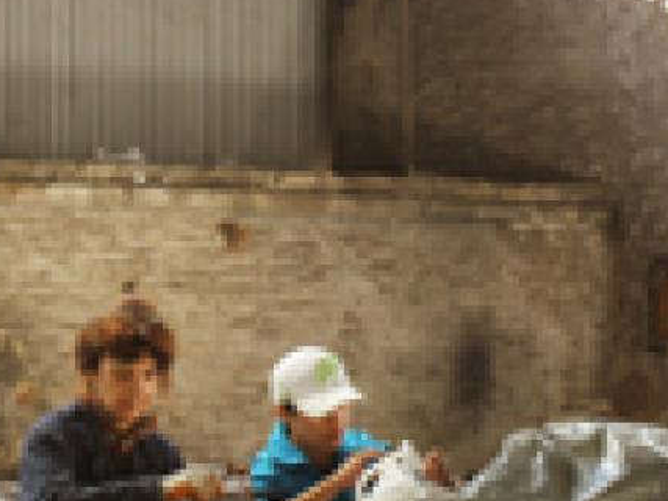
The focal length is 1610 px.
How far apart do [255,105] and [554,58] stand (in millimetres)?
2835

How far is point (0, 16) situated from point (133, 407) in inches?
415

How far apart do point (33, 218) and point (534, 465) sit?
30.4ft

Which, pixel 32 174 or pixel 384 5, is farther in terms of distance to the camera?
pixel 384 5

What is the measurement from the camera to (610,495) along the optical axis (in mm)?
3843

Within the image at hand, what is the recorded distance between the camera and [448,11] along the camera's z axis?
15735 mm

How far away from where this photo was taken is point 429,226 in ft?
45.8

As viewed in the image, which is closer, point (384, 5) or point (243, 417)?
point (243, 417)

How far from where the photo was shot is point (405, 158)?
15.4m

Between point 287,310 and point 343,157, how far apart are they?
2.61 metres

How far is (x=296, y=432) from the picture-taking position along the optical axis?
191 inches

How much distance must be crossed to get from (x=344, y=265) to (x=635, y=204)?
9.27 feet

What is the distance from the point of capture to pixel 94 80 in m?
14.7

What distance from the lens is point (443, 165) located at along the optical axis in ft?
51.6

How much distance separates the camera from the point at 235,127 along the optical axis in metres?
15.3

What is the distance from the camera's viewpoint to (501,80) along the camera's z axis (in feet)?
50.4

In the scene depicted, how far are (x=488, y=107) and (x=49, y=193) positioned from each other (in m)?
4.60

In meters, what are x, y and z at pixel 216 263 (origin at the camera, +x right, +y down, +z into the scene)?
(-0.94, 0.11, 13.22)

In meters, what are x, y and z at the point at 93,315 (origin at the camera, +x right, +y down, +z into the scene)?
(-1.87, 0.51, 12.83)

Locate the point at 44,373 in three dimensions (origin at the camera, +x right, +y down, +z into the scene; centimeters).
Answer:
(-222, 95, 1266)

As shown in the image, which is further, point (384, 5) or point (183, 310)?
point (384, 5)
